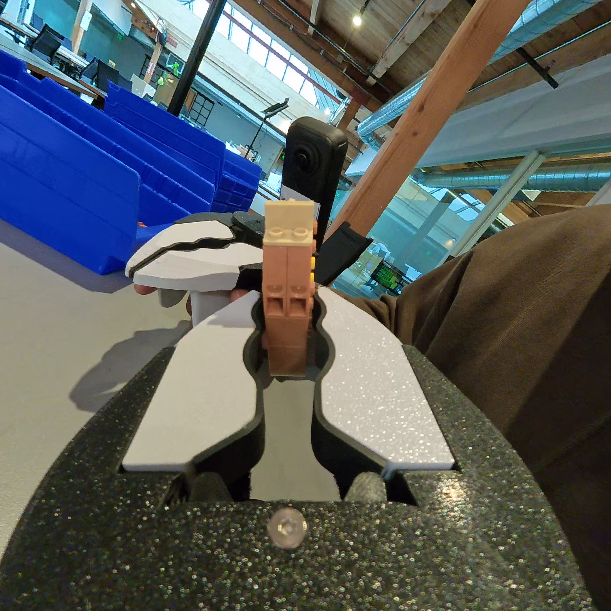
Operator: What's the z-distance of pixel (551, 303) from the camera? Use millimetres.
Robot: The camera is 272 millimetres from pixel (551, 303).
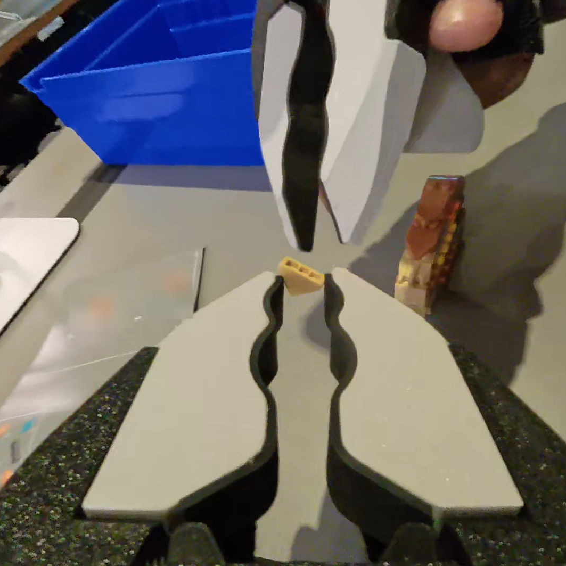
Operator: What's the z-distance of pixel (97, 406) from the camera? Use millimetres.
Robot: The camera is 81 millimetres from pixel (97, 406).
